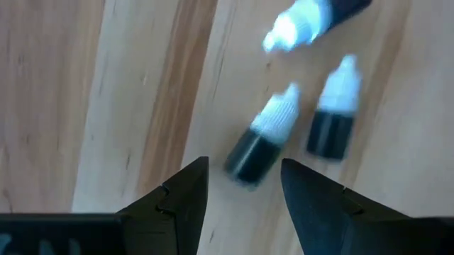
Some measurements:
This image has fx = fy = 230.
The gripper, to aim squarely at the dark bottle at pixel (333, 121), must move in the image up.
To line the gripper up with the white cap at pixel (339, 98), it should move 3.9 cm to the right and 3.4 cm up.
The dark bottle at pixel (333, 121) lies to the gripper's right.
